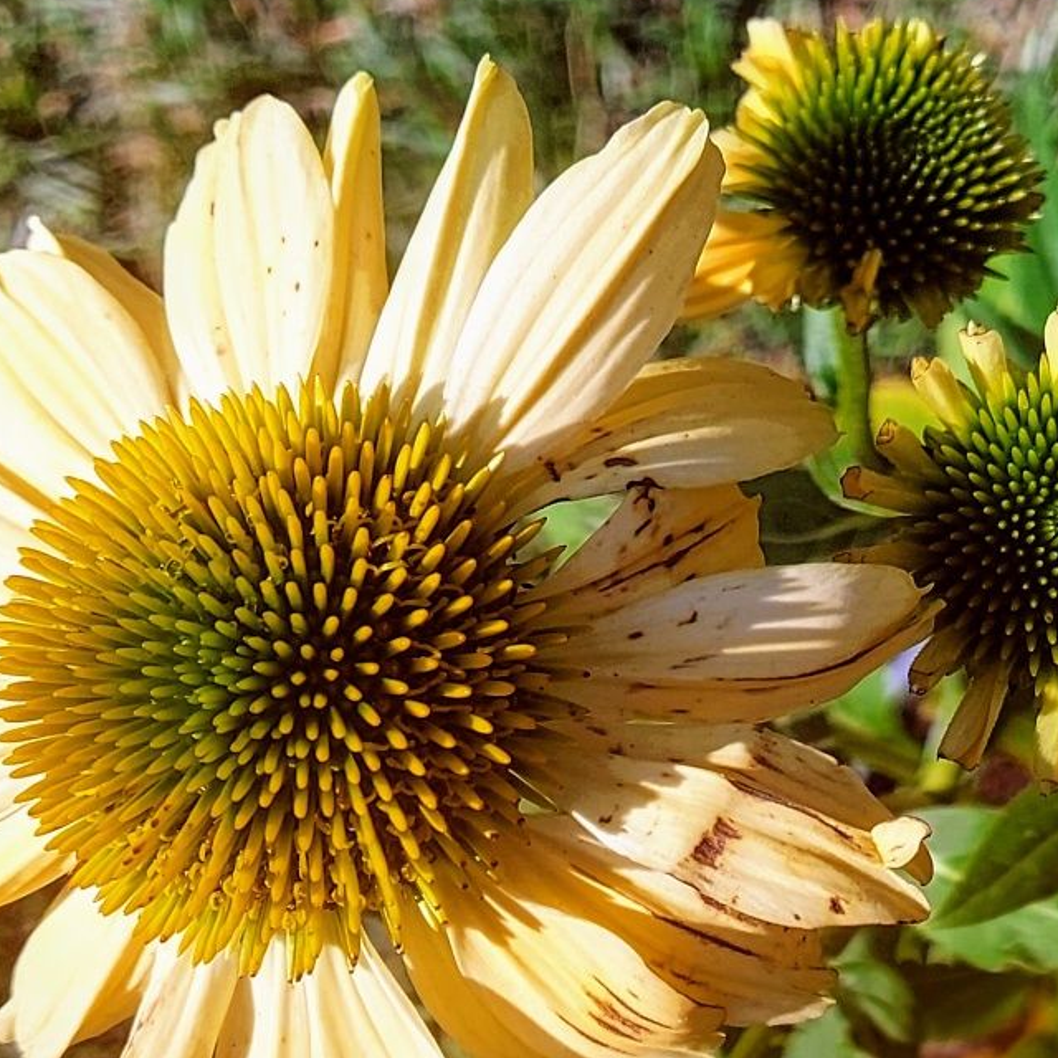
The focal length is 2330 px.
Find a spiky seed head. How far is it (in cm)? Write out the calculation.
Location: (275, 668)
Opposite edges: (133, 910), (424, 422)
Size in pixels = √((424 - 133)² + (910 - 422)²) = 568 px
True size ≈ 4.7 cm
Distance = focal length · true size / size in pixels = 2330 · 4.7 / 568 = 19.3 cm
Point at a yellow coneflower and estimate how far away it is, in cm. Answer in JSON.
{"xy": [359, 667], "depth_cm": 19.0}
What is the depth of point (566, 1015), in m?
0.193
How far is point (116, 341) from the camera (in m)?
0.202
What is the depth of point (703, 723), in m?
0.189
